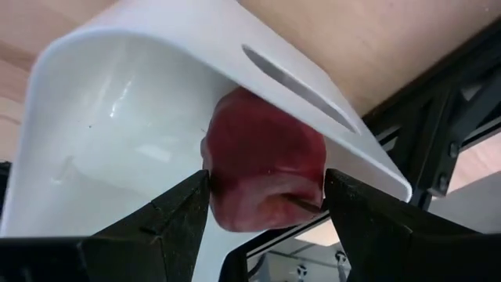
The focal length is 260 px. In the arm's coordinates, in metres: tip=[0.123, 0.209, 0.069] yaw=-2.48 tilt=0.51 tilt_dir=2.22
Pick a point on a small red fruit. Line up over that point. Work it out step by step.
Small red fruit: pixel (266, 160)
Going straight down, the gripper lands at: (275, 184)
Offset right in the image ~ -0.004 m
Offset up in the image ~ 0.012 m
Image right, in the arm's axes = (cos(yaw), sin(yaw)) = (cos(-2.48), sin(-2.48)) = (-0.789, -0.614)
Image up, in the arm's axes = (-sin(yaw), cos(yaw)) = (0.614, -0.789)
Move = offset right * image right + offset up * image up = -0.004 * (-0.789, -0.614) + 0.012 * (0.614, -0.789) = (0.011, -0.007) m
Target = tip + move = (0.123, 0.209) + (0.011, -0.007) = (0.134, 0.202) m
Distance to move = sqrt(0.011**2 + (-0.007)**2) = 0.013 m
Lined up to begin with (within 0.02 m)? 0.013 < 0.02, so yes
